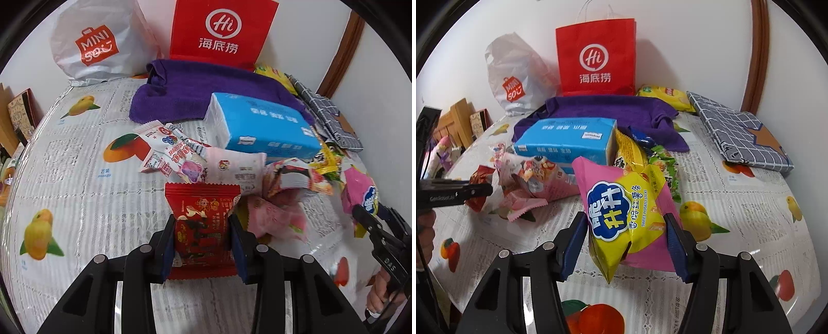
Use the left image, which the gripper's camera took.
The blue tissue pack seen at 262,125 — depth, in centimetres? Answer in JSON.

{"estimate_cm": 15.9}

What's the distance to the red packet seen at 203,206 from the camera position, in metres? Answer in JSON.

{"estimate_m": 0.104}

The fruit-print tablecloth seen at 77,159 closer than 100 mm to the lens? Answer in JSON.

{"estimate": false}

